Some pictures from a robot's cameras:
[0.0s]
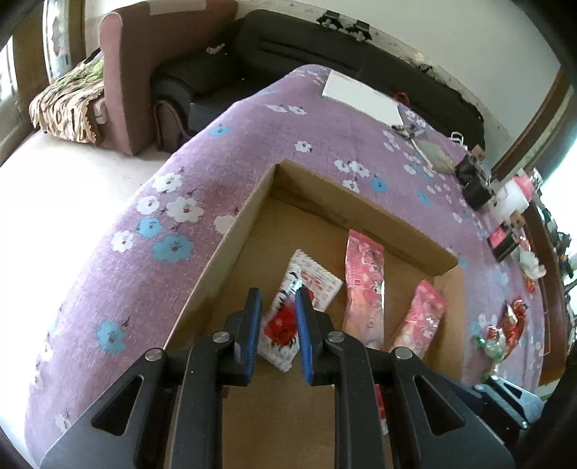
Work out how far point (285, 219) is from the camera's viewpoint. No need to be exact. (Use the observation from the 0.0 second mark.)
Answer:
18 centimeters
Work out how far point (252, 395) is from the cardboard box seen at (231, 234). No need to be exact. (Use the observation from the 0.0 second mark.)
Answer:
10 centimeters
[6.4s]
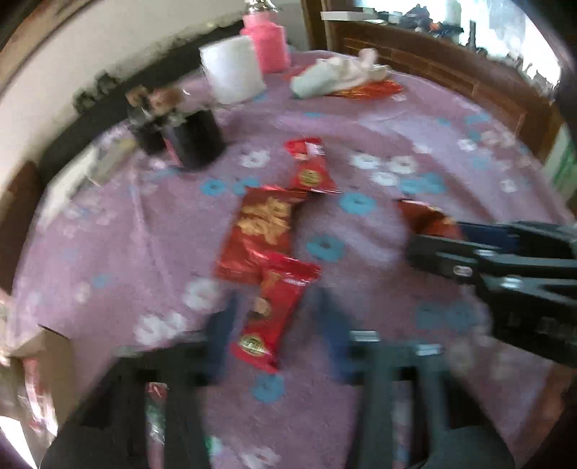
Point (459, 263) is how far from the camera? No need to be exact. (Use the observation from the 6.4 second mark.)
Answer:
7 centimeters
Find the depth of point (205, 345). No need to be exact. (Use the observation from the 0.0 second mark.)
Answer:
7 centimeters
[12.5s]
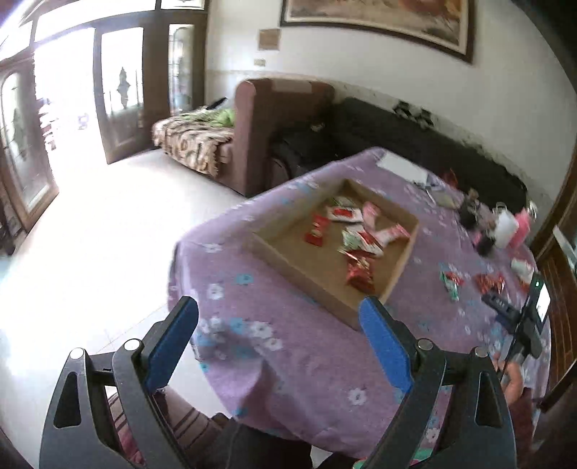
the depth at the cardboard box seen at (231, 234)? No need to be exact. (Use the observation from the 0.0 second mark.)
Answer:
12 centimeters
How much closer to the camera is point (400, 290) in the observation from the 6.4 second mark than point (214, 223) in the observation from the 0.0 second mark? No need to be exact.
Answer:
4 centimeters
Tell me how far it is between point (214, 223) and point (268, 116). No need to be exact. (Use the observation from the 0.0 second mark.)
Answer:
17 centimeters
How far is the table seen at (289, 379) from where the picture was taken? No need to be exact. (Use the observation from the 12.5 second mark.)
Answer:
22 centimeters
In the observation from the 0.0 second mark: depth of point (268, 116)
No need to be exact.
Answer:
25 centimeters
